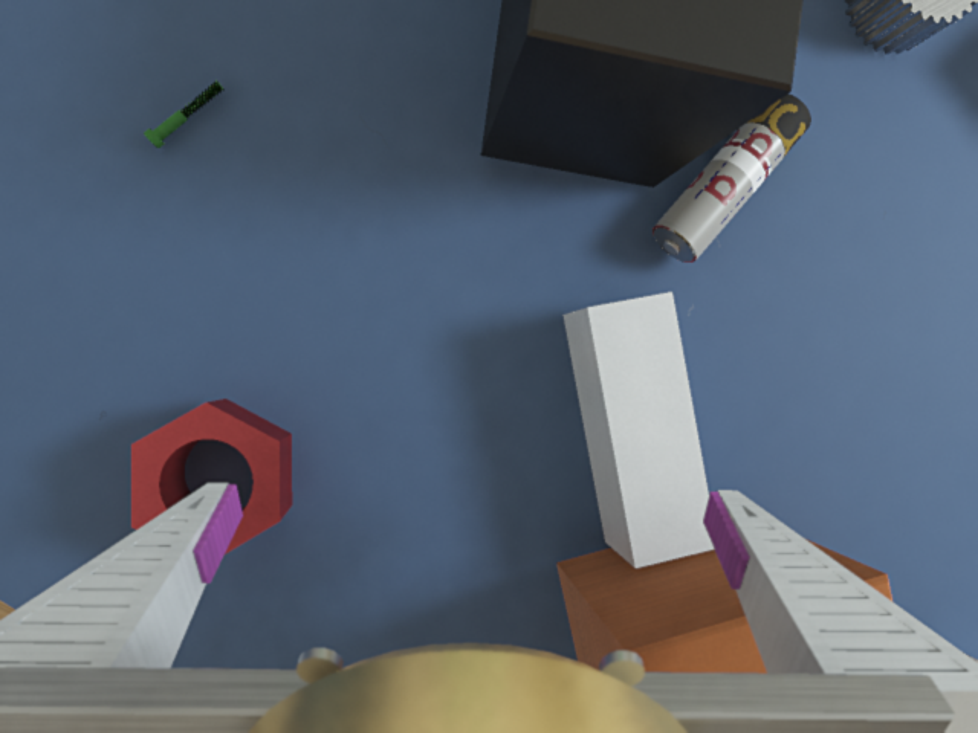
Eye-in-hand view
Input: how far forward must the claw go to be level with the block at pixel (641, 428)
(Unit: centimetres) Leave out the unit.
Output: 3.0
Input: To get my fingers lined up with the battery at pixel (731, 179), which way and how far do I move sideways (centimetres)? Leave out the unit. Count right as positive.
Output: 6.6
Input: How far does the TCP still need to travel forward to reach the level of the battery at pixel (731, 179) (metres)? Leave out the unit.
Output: 0.071
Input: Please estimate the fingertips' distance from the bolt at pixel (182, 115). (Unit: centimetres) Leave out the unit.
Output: 11.9
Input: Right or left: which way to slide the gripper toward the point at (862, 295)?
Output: right
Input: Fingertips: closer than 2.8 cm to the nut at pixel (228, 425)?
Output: no
